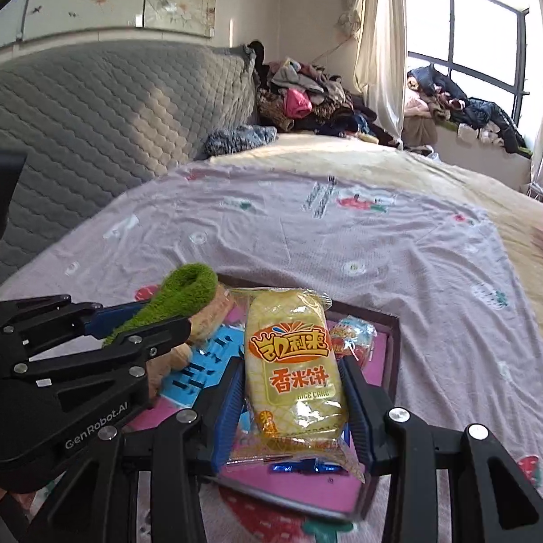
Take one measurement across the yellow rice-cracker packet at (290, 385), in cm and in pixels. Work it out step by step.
True size ≈ 3.7 cm
Opposite edges: (246, 389), (340, 381)
Apparent size = √((340 - 246)² + (389 - 381)²) = 94 px
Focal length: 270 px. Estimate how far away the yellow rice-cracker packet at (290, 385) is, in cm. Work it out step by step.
Distance = focal length × true size / apparent size = 270 × 3.7 / 94 = 10.6 cm
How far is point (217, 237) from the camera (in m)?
0.461
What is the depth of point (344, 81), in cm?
176.9
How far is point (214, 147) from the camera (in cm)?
100.9
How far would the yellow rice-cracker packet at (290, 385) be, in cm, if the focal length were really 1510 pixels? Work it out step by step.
Distance = focal length × true size / apparent size = 1510 × 3.7 / 94 = 59.4 cm
